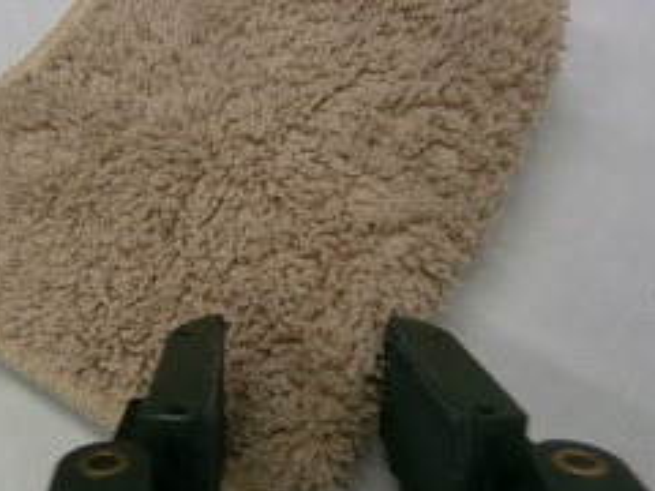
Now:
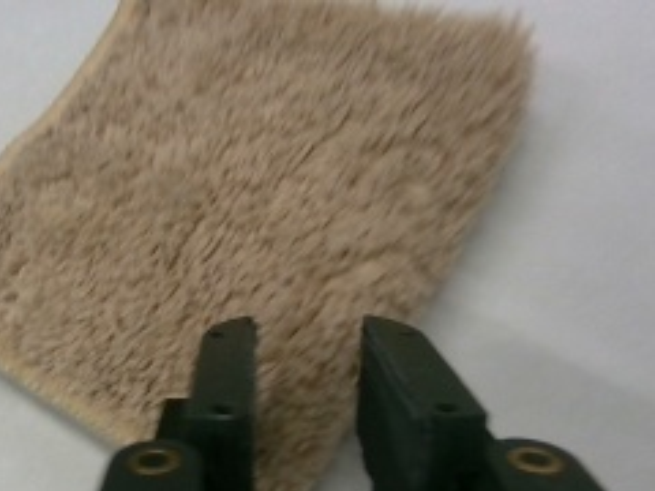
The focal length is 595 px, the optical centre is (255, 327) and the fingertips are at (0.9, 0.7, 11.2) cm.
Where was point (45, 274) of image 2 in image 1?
[21, 234]
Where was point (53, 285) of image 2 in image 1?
[30, 246]
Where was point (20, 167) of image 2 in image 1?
out of view
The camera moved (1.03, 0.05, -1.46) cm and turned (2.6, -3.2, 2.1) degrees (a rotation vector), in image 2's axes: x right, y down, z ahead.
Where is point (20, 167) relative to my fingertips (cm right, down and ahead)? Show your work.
In image 1: out of view, so can't triangulate
Depth by eye ≈ 16.8 cm
Right of the camera = (x − centre x) × depth / focal length = (20 − 255) × 16.8 / 595 = -6.6 cm
Down from the camera = (y − centre y) × depth / focal length = (167 − 327) × 16.8 / 595 = -4.5 cm
Offset = (right, down, depth) − fingertips = (-6.6, -4.5, 16.8) − (0.9, 0.7, 11.2) = (-7.5, -5.2, 5.6) cm
Between the fingers? no
